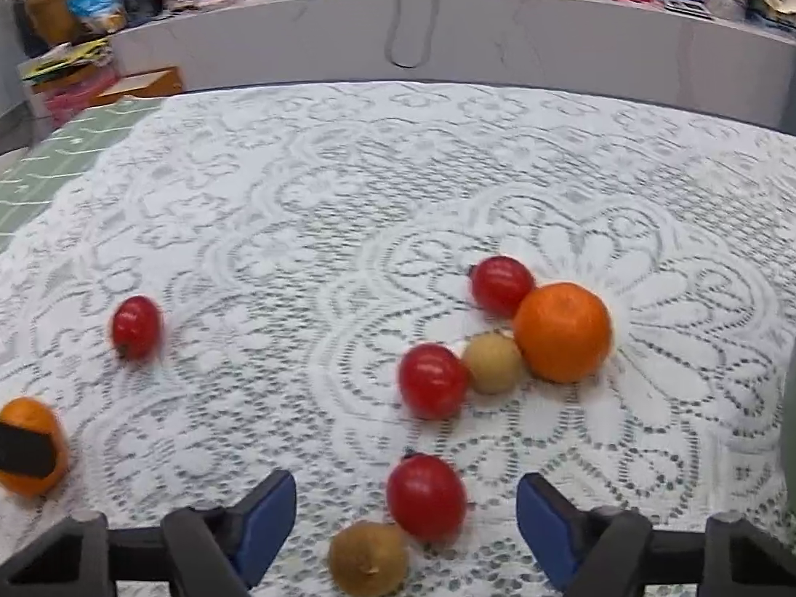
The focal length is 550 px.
Q: For a narrow frame that holds only half the photo, left or right, which half should go in so the orange near [563, 331] is included?
A: right
Q: If a finger tracing straight across the picture must touch the orange near [563, 331] before the red tomato near [434, 380], does it start from the left or right?
A: right
